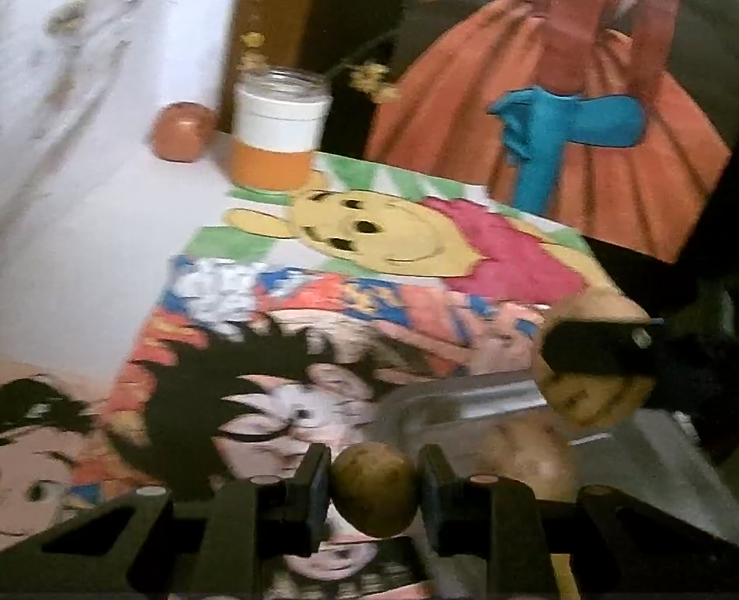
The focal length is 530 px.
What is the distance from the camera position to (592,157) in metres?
0.77

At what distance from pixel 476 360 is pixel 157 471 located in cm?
20.7

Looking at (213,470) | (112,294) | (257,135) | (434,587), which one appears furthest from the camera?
(257,135)

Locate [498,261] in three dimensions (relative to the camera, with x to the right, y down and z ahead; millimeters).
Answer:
(117, -36, 467)

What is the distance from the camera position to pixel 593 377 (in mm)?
173

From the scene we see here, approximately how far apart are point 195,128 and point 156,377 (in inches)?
12.02

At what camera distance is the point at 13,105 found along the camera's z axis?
0.24m

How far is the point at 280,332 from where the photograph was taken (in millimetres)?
322

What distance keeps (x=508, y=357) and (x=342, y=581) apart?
192 millimetres

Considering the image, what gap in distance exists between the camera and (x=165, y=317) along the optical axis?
307 mm

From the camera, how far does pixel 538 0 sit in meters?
0.64

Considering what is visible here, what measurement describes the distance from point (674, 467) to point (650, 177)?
0.66 metres

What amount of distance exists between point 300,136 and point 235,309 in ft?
0.65

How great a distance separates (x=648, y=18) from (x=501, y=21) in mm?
237

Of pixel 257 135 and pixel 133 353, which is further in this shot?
pixel 257 135

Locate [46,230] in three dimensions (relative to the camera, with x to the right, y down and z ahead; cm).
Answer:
(-24.8, -5.7, 34.6)

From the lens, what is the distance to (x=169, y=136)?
47.5 centimetres

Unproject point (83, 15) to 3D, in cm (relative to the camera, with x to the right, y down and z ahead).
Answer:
(-18.7, -19.1, 27.1)

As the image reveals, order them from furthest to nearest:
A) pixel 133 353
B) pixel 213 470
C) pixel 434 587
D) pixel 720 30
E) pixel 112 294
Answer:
pixel 720 30, pixel 112 294, pixel 133 353, pixel 213 470, pixel 434 587

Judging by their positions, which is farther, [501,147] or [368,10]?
[501,147]

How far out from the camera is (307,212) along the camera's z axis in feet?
1.54

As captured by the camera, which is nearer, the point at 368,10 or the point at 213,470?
the point at 213,470

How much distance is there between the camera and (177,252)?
370 mm
